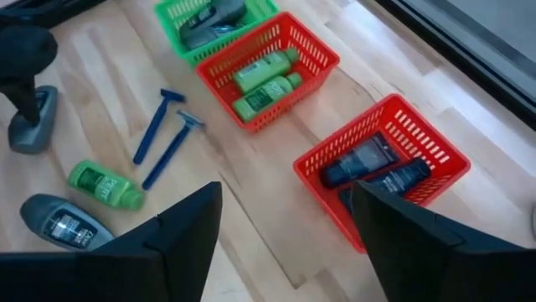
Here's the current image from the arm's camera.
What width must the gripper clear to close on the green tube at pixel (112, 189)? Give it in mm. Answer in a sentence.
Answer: Measured across, the green tube at pixel (112, 189) comes to 36 mm.
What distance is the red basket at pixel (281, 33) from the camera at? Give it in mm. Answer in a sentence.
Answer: The photo places the red basket at pixel (281, 33) at a depth of 393 mm.
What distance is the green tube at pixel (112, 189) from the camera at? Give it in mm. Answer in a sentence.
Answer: The camera sees the green tube at pixel (112, 189) at a depth of 329 mm.
